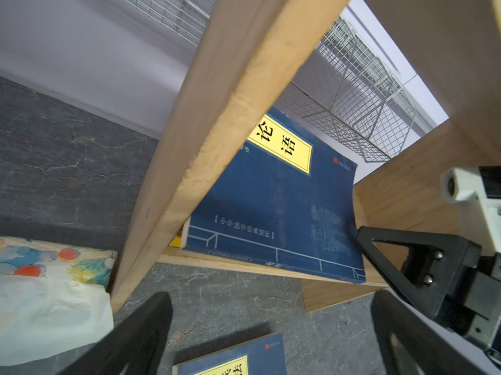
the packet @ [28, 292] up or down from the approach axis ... down
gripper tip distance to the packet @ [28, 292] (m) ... 0.268
